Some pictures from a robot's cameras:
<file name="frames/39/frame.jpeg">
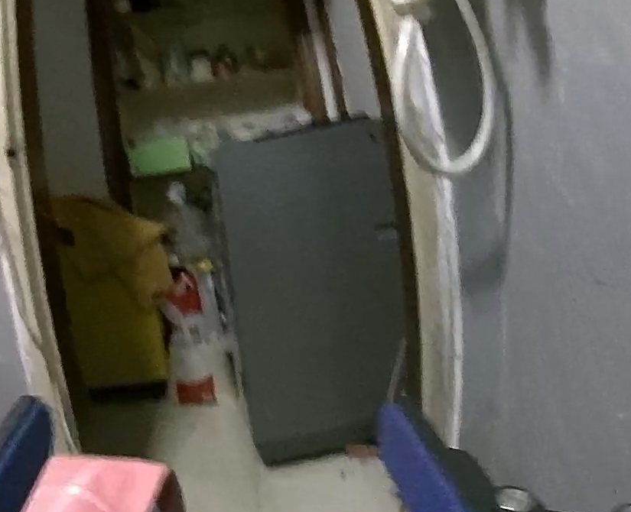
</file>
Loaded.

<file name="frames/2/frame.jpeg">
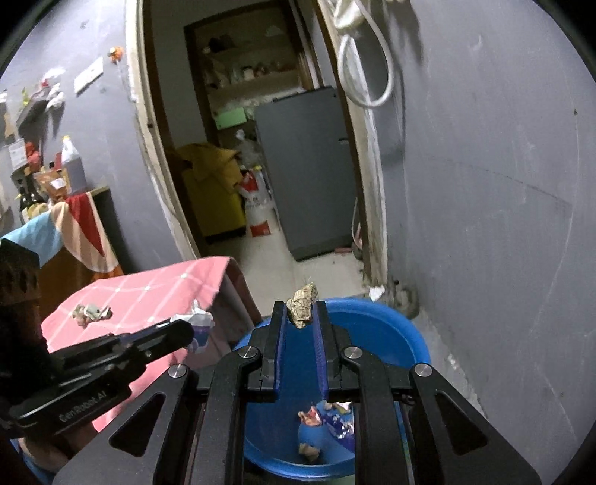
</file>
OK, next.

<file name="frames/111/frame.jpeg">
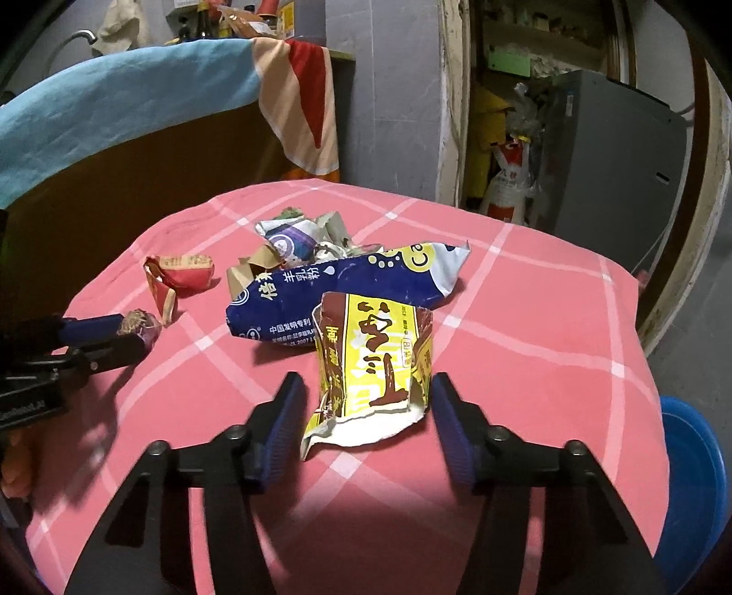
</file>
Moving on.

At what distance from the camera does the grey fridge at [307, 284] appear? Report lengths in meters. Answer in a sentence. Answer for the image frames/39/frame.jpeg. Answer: The grey fridge at [307, 284] lies at roughly 1.13 meters from the camera.
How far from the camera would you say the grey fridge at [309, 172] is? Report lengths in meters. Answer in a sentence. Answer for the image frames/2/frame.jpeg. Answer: From the look of it, the grey fridge at [309, 172] is 1.05 meters from the camera.
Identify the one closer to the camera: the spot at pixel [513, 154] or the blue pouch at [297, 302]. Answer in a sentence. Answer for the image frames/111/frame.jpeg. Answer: In the depth comparison of the spot at pixel [513, 154] and the blue pouch at [297, 302], the closer one is the blue pouch at [297, 302].
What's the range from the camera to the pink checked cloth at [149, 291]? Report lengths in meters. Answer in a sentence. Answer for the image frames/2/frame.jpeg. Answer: Relative to the camera, the pink checked cloth at [149, 291] sits at a depth of 0.35 meters.
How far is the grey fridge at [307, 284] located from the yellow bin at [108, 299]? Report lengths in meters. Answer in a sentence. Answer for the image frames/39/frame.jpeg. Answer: Taking depth into account, the grey fridge at [307, 284] and the yellow bin at [108, 299] are 0.87 meters apart.
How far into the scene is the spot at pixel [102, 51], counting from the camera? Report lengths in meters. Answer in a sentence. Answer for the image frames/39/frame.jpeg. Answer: The spot at pixel [102, 51] lies at roughly 1.76 meters from the camera.
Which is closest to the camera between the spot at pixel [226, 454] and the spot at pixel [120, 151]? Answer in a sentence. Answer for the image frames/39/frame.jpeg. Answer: Measured from the camera, the closer of the spot at pixel [226, 454] and the spot at pixel [120, 151] is the spot at pixel [226, 454].
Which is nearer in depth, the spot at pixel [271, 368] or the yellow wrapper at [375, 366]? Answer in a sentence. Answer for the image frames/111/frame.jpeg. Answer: Comparing the spot at pixel [271, 368] with the yellow wrapper at [375, 366], the nearer to the camera is the yellow wrapper at [375, 366].
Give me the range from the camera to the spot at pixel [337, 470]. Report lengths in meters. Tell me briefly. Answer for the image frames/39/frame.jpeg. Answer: The spot at pixel [337, 470] sits 1.15 meters from the camera.
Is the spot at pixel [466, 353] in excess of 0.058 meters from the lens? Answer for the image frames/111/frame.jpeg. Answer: Yes
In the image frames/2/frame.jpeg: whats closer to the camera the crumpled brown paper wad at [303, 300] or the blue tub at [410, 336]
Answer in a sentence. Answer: When the crumpled brown paper wad at [303, 300] and the blue tub at [410, 336] are compared by distance to the camera, the closer is the crumpled brown paper wad.
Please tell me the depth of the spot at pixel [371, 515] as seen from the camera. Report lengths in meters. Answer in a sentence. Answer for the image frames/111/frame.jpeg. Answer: The distance from the camera to the spot at pixel [371, 515] is 0.08 meters.
